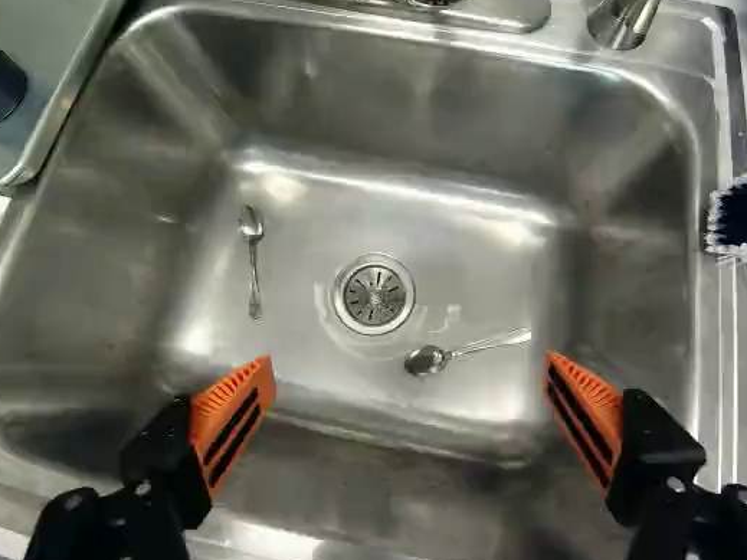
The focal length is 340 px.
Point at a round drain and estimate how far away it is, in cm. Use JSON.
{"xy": [374, 290], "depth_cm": 47.9}
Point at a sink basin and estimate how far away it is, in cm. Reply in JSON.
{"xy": [518, 179], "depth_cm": 45.4}
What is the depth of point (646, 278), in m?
0.323
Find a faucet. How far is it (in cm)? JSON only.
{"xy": [621, 17], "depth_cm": 29.5}
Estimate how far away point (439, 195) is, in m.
0.492
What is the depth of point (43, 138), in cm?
26.7
